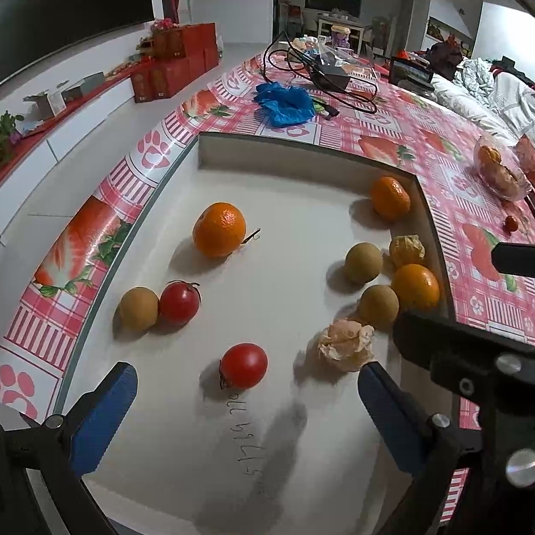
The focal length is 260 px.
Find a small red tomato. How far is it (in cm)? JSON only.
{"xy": [245, 361], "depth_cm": 12.3}
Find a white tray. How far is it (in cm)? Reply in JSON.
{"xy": [171, 478], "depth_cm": 11.1}
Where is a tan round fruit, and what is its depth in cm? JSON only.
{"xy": [362, 262], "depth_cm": 15.4}
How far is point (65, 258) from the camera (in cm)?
15.3
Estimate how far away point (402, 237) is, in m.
0.16
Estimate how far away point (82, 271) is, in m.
0.16
